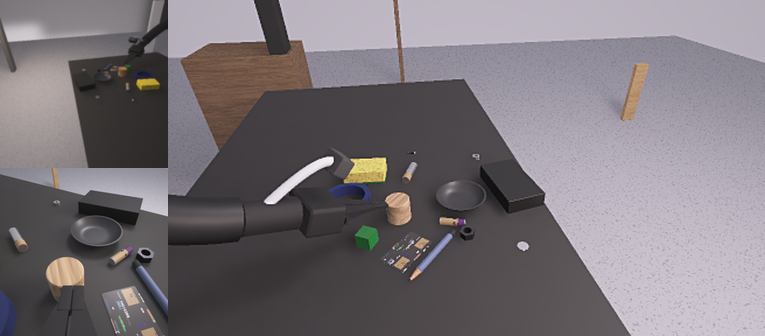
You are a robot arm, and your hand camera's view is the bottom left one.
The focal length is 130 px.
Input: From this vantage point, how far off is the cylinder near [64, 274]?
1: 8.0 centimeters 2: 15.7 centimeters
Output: 2
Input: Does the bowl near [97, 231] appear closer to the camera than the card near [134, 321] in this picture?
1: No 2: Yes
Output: 1
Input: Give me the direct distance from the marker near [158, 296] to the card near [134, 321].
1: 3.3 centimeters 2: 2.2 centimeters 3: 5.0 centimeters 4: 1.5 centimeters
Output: 3
